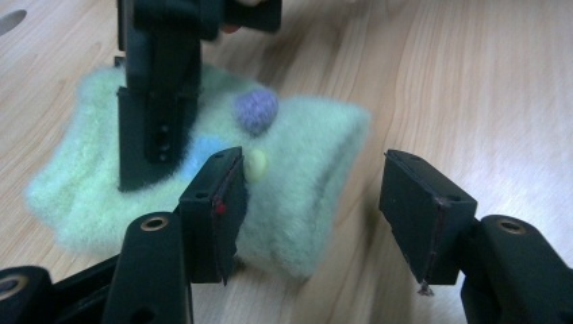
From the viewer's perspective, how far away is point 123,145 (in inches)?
3.49

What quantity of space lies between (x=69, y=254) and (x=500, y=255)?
16.4 centimetres

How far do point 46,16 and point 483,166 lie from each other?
392 millimetres

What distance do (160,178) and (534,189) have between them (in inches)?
5.00

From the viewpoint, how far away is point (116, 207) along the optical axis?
4.23 inches

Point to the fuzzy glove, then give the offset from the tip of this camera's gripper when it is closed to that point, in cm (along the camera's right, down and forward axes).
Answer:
(297, 168), offset (-0.6, -0.6, -2.2)

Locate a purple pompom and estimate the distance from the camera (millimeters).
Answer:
(257, 112), 103 millimeters

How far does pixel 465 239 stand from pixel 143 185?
0.093 metres

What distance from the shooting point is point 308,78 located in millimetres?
155

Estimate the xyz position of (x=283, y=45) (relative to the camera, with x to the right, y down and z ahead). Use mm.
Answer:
(-2, -70, 175)

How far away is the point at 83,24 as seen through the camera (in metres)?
0.262

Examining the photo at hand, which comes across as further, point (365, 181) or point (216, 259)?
point (365, 181)

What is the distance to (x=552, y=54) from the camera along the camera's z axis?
12.6cm

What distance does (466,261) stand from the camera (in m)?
0.068

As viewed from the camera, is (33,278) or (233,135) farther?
(233,135)

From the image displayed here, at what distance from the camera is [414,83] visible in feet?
0.449

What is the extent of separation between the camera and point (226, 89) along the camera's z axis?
0.125 meters

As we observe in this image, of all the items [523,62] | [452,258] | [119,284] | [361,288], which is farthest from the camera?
[523,62]

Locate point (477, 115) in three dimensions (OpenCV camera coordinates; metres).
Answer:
(0.079, -0.019, 0.120)
